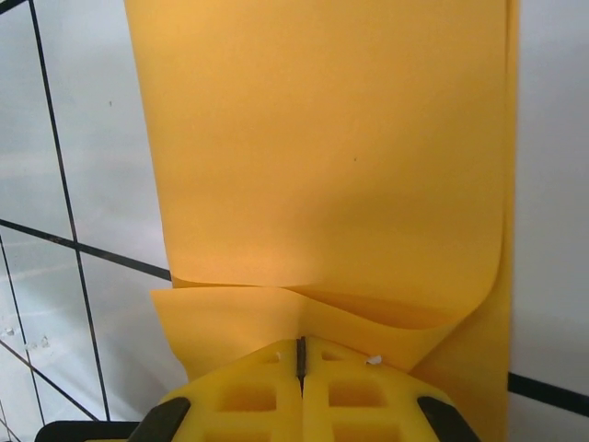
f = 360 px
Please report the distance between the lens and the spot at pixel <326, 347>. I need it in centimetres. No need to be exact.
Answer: 8 cm
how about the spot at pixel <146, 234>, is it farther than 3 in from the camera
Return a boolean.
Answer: true
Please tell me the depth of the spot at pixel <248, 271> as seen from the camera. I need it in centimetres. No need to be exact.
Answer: 10 cm
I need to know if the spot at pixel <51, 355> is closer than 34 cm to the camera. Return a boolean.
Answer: true
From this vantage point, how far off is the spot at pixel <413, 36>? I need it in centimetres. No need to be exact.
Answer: 6 cm
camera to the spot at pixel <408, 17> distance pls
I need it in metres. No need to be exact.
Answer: 0.06 m
